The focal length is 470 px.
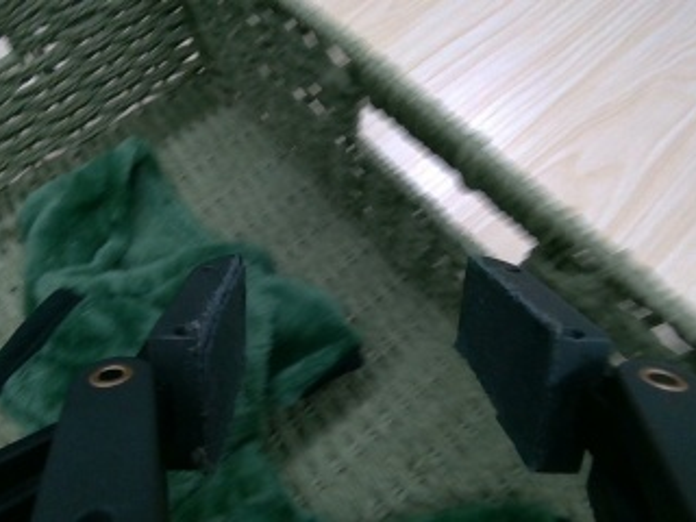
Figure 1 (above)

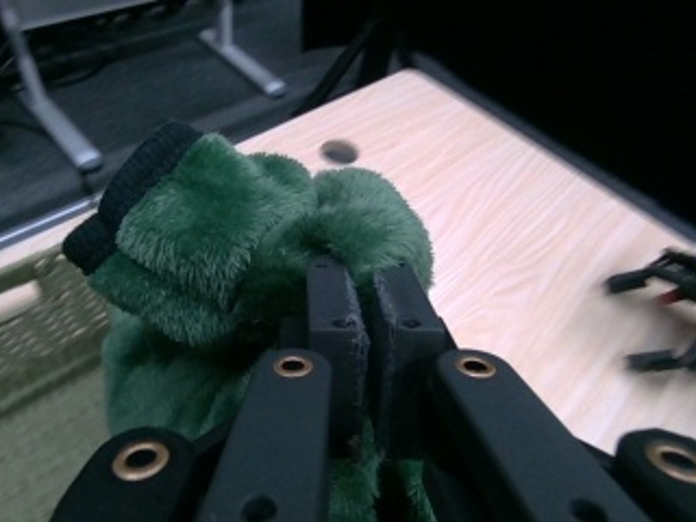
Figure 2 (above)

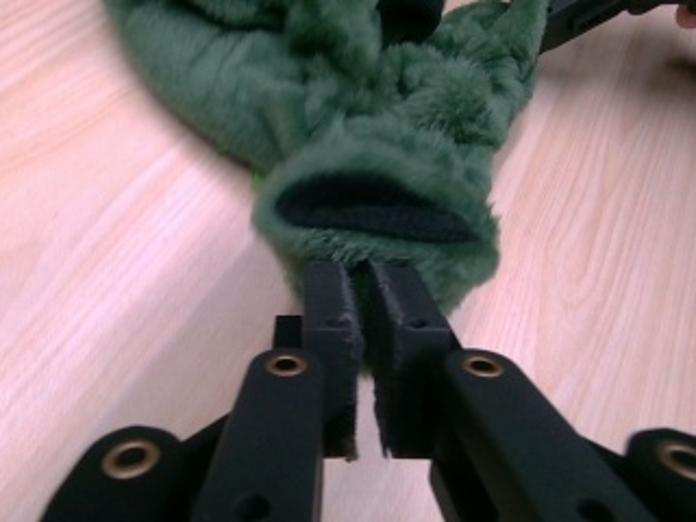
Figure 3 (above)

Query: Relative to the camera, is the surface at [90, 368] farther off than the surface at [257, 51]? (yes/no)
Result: no
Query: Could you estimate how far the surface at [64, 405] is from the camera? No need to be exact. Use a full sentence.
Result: The distance between the lens and the surface at [64, 405] is 12 cm.
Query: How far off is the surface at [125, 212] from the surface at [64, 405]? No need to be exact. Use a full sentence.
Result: Between the surface at [64, 405] and the surface at [125, 212], the distance is 6 cm.
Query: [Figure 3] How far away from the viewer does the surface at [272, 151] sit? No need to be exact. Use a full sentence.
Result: The camera is separated from the surface at [272, 151] by 17 cm.
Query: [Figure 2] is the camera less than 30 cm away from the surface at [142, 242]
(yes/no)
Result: yes
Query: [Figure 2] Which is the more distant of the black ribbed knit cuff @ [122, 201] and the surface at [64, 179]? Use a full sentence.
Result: From the camera's viewpoint, the farther of the black ribbed knit cuff @ [122, 201] and the surface at [64, 179] is the surface at [64, 179].
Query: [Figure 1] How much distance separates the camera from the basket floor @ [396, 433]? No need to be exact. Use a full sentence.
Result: The basket floor @ [396, 433] has a depth from the camera of 22 cm.
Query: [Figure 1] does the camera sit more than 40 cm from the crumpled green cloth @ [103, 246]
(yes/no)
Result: no
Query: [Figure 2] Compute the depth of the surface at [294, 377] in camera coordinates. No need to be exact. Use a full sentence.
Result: From where the picture was taken, the surface at [294, 377] is about 7 cm away.
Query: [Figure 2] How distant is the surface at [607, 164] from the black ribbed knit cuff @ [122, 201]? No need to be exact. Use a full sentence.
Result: The distance separating the black ribbed knit cuff @ [122, 201] and the surface at [607, 164] is roughly 168 cm.
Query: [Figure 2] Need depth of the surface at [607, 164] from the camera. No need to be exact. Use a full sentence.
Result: The camera is separated from the surface at [607, 164] by 153 cm.
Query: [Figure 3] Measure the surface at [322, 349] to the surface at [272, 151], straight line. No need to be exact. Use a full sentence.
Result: The 3D distance between the surface at [322, 349] and the surface at [272, 151] comes to 11 cm.
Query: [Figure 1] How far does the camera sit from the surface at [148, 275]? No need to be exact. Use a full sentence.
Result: The surface at [148, 275] is at a depth of 21 cm.
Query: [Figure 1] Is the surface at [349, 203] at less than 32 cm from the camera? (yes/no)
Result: yes
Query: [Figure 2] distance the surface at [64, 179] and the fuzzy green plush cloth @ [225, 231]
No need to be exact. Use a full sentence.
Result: The segment joining the surface at [64, 179] and the fuzzy green plush cloth @ [225, 231] has a length of 152 cm.
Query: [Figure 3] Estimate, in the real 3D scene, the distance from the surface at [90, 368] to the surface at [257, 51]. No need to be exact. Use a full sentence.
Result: The distance separating the surface at [90, 368] and the surface at [257, 51] is roughly 13 cm.
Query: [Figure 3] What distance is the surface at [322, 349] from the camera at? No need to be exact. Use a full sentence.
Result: Measured from the camera, the surface at [322, 349] is 8 cm away.
